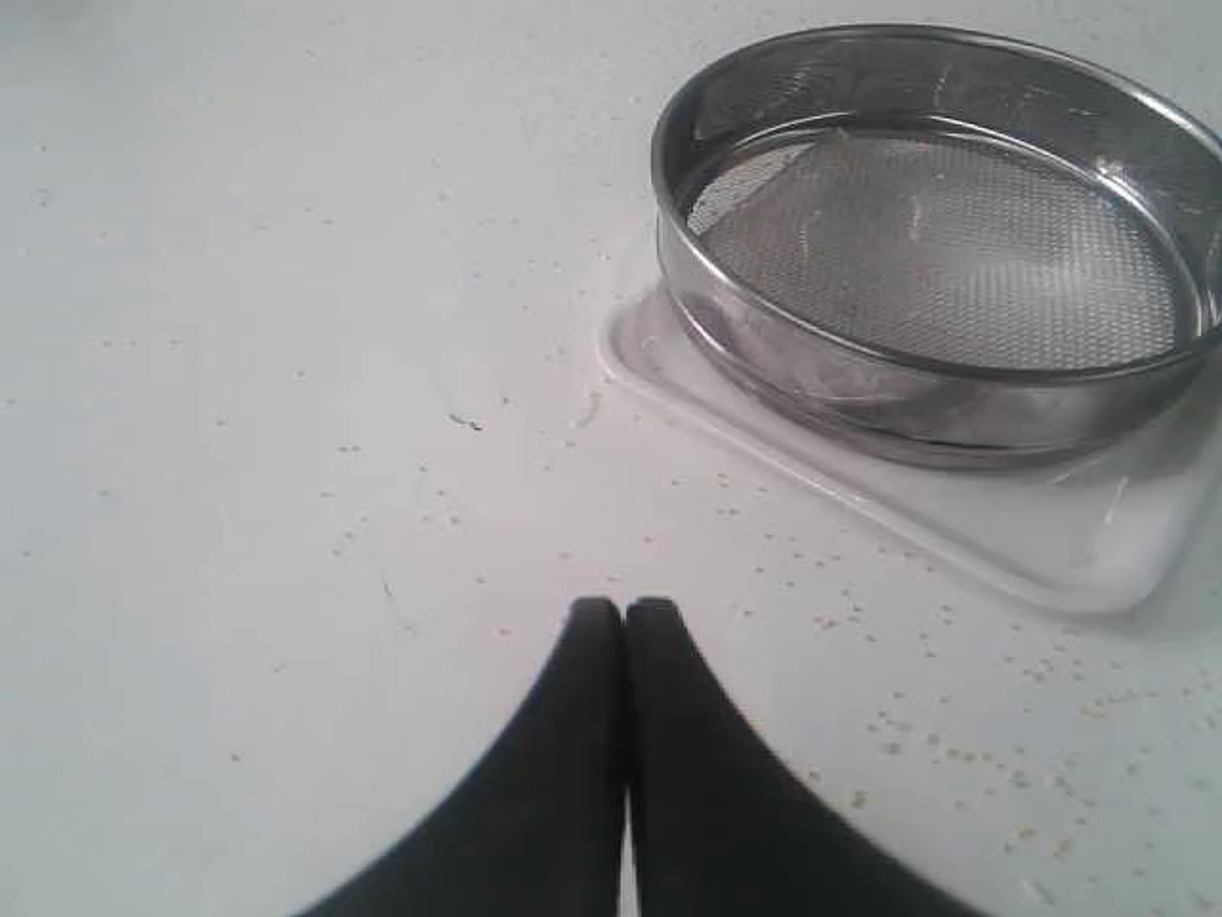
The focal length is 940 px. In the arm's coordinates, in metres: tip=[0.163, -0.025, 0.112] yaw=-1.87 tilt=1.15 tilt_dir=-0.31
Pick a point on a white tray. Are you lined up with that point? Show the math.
White tray: at (1070, 556)
Going straight down, the gripper lands: below the image
Offset right in the image ≈ 0.135 m
Offset up in the image ≈ 0.104 m
Image right, in the arm's axes = (cos(yaw), sin(yaw)) = (cos(-1.87), sin(-1.87)) = (-0.295, -0.956)
Image up, in the arm's axes = (-sin(yaw), cos(yaw)) = (0.956, -0.295)
Move = offset right * image right + offset up * image up = 0.135 * (-0.295, -0.956) + 0.104 * (0.956, -0.295) = (0.060, -0.160) m
Target = tip + move = (0.163, -0.025) + (0.060, -0.160) = (0.223, -0.185) m
Length of the move = sqrt(0.060^2 + (-0.160)^2) = 0.171 m
Lined up (within 0.02 m)? 0.171 >= 0.02, so no
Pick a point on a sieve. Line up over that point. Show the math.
Sieve: at (934, 241)
Going straight down, the gripper lands: below the image
Offset right in the image ≈ 0.130 m
Offset up in the image ≈ 0.250 m
Image right, in the arm's axes = (cos(yaw), sin(yaw)) = (cos(-1.87), sin(-1.87)) = (-0.295, -0.956)
Image up, in the arm's axes = (-sin(yaw), cos(yaw)) = (0.956, -0.295)
Move = offset right * image right + offset up * image up = 0.130 * (-0.295, -0.956) + 0.250 * (0.956, -0.295) = (0.201, -0.198) m
Target = tip + move = (0.163, -0.025) + (0.201, -0.198) = (0.364, -0.223) m
Length of the move = sqrt(0.201^2 + (-0.198)^2) = 0.282 m
Lined up before the move (within 0.02 m)? 0.282 >= 0.02, so no
